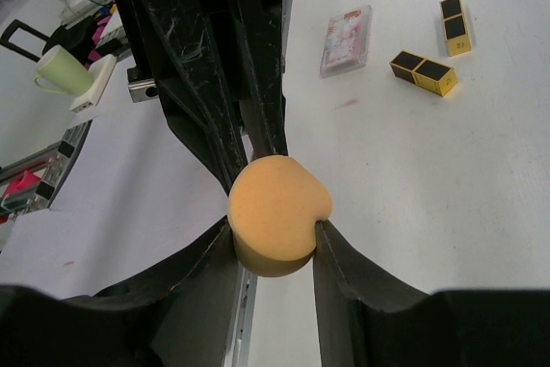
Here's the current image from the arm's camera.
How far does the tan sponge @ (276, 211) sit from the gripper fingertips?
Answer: About 0.027 m.
